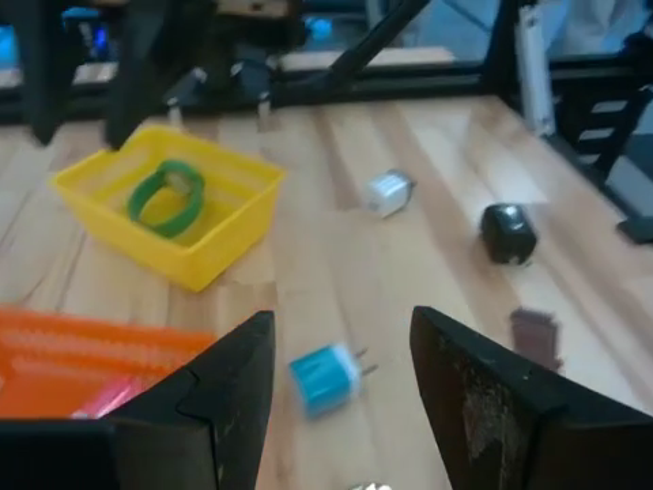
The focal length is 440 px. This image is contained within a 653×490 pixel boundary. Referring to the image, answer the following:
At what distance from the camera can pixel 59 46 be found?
0.637 ft

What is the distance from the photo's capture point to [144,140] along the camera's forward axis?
0.394 m

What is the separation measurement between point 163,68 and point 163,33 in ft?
0.054

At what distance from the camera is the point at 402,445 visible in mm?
248

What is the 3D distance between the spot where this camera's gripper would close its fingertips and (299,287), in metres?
0.225

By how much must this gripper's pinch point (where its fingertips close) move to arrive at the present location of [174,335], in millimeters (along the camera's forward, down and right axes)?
(119, 28, -86)

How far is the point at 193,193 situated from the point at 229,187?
31 millimetres

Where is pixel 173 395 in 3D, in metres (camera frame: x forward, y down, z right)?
(0.062, 0.022, -0.022)

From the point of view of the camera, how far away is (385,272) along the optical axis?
0.347 meters

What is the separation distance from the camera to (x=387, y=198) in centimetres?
37.9

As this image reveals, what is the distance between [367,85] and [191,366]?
55.3 cm

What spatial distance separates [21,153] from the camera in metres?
0.468

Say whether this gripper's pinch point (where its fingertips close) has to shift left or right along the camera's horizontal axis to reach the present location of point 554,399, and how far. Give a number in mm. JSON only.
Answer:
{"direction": "right", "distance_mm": 27}

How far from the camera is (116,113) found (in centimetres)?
18.2

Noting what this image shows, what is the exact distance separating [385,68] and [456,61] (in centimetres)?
10.3

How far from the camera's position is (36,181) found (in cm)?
42.7

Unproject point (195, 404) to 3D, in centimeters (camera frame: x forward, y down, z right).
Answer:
(6.0, 2.2, -1.8)

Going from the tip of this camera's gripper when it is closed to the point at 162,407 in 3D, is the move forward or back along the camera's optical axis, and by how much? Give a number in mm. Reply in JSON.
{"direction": "back", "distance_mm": 51}

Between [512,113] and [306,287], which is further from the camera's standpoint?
[512,113]

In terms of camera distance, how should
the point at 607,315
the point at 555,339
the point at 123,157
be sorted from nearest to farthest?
the point at 555,339 < the point at 607,315 < the point at 123,157

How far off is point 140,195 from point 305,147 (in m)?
0.185

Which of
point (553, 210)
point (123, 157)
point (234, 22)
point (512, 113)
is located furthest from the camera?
point (512, 113)

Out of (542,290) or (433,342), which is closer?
(433,342)

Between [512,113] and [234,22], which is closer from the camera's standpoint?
[234,22]

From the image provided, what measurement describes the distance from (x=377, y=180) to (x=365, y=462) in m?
0.232

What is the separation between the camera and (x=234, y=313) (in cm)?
31.3

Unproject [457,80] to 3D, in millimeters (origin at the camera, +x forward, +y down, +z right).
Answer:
(588, -216, 172)
